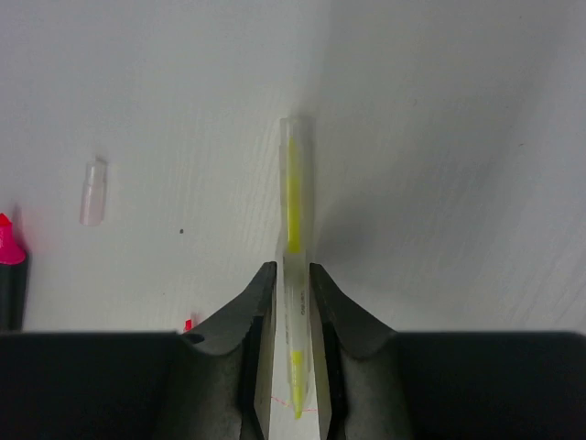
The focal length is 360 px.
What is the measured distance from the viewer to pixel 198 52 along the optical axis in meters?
0.142

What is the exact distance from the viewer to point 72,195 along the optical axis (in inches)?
7.43

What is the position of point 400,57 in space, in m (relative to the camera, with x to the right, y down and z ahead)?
(0.035, -0.056, 0.120)

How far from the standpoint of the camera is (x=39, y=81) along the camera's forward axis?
0.172 meters

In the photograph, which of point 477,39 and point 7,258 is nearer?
point 477,39

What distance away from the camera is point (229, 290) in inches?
6.85

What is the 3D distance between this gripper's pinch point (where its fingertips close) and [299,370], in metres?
0.055

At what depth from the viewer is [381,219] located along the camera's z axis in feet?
0.457

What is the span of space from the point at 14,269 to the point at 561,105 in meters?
0.277

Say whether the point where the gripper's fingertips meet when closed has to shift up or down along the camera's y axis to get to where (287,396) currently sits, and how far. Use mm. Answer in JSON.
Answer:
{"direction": "down", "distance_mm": 69}

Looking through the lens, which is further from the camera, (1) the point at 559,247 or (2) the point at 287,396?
(2) the point at 287,396

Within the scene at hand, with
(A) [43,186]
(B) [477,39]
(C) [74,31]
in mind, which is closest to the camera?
(B) [477,39]

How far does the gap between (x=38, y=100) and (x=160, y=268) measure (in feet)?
0.337

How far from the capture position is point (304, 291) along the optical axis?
0.157 metres

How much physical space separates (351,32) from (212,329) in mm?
106

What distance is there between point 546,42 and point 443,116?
0.112ft

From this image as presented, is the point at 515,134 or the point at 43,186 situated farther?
the point at 43,186

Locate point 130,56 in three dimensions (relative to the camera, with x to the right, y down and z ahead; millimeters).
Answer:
(-71, -72, 153)

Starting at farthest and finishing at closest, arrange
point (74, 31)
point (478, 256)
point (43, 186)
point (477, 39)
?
point (43, 186), point (74, 31), point (478, 256), point (477, 39)

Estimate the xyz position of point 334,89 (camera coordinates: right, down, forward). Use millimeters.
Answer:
(14, -49, 130)

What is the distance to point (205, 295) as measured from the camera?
0.180 meters

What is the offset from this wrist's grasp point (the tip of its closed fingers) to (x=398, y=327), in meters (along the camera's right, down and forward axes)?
(0.045, 0.024, 0.002)

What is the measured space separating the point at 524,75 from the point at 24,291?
286 mm

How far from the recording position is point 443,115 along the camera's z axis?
4.77 inches

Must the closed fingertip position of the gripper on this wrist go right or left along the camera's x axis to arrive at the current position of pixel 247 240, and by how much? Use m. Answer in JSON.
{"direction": "left", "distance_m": 0.020}

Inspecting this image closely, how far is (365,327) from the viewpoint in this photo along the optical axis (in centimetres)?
8.1

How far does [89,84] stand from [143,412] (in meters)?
0.177
